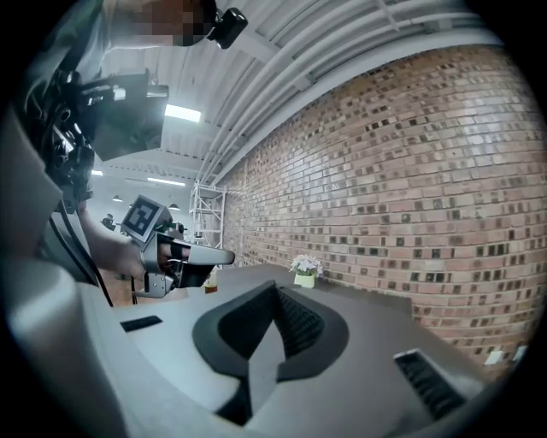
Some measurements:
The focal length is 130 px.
Query: Which is further into the scene, pixel (179, 161) or pixel (280, 211)?
Result: pixel (179, 161)
Query: How far back from the lens is pixel (368, 296)? In meters, please.
Result: 0.53 meters
Query: In this image, which is closer: pixel (225, 176) or pixel (174, 186)?
Result: pixel (225, 176)
